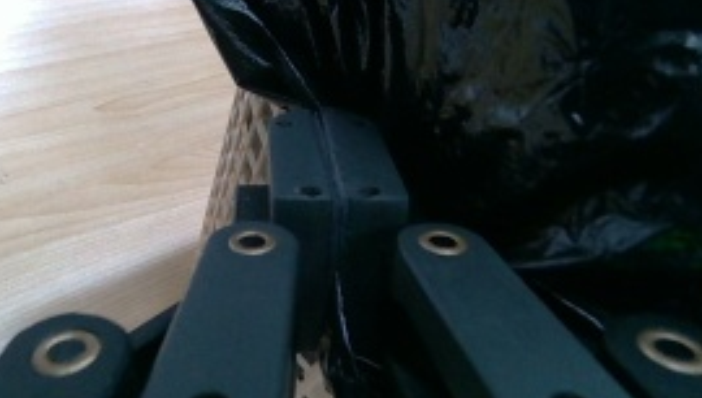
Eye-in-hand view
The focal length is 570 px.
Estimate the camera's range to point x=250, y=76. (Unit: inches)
About 4.8 inches.

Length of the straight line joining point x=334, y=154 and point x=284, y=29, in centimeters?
About 3.6 centimeters.

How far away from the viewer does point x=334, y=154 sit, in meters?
About 0.097 meters.

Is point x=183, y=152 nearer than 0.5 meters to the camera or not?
Yes.

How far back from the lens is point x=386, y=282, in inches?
About 3.5 inches.

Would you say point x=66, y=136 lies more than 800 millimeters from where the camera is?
No.

